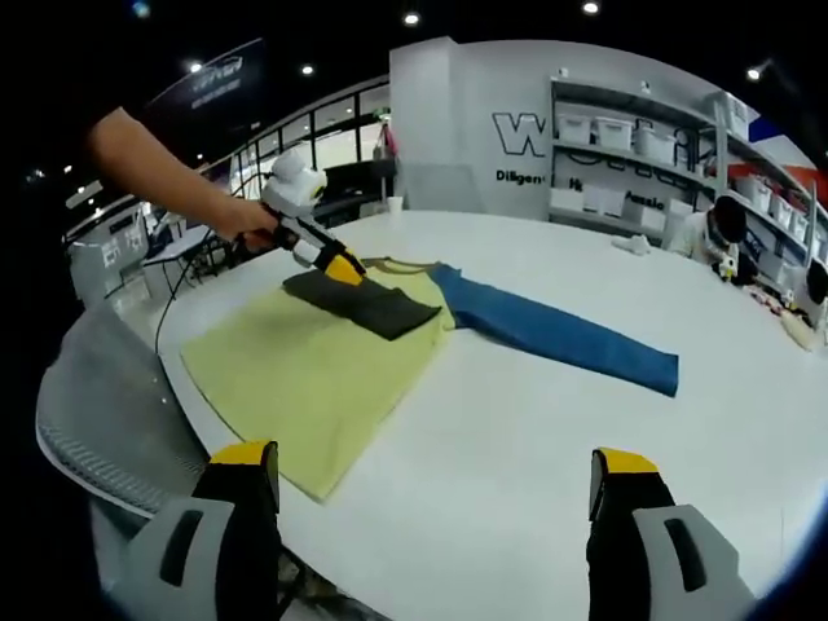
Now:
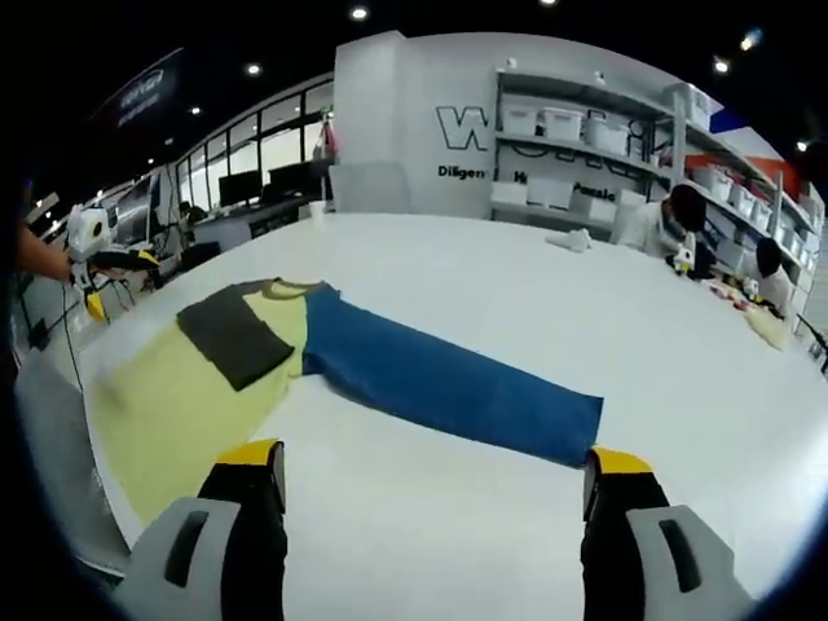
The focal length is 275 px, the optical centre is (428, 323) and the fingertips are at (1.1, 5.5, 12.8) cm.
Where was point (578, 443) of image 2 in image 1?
[667, 381]
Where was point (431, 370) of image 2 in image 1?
[560, 329]
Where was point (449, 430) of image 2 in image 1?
[585, 367]
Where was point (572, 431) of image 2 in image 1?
[662, 374]
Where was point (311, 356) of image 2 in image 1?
[462, 314]
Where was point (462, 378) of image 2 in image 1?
[583, 335]
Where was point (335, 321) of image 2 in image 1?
[466, 292]
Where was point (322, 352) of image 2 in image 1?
[474, 311]
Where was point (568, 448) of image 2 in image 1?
[662, 384]
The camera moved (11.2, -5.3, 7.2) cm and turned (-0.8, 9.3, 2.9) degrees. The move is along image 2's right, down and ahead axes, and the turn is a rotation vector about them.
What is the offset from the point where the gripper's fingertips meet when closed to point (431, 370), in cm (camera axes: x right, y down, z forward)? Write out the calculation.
In image 1: (560, 329)
Lens distortion: too large to triangulate
Depth by eye ≈ 27.7 cm
Right of the camera = (x - centre x) * depth / focal length = (431 - 428) * 27.7 / 275 = 0.3 cm
Down from the camera = (y - centre y) * depth / focal length = (370 - 323) * 27.7 / 275 = 4.7 cm
From the fingertips = (right, down, depth) - fingertips = (0.3, 4.7, 27.7) - (1.1, 5.5, 12.8) = (-0.8, -0.8, 14.9) cm
If I closed now, would that point be between the fingertips? no
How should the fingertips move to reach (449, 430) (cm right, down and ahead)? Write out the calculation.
In image 1: (585, 367)
Lens distortion: too large to triangulate
Depth by eye ≈ 21.5 cm
Right of the camera ≈ 1.7 cm
Down from the camera ≈ 8.9 cm
From the fingertips = (right, down, depth) - fingertips = (1.7, 8.9, 21.5) - (1.1, 5.5, 12.8) = (0.6, 3.4, 8.7) cm
If I closed now, would that point be between the fingertips? no
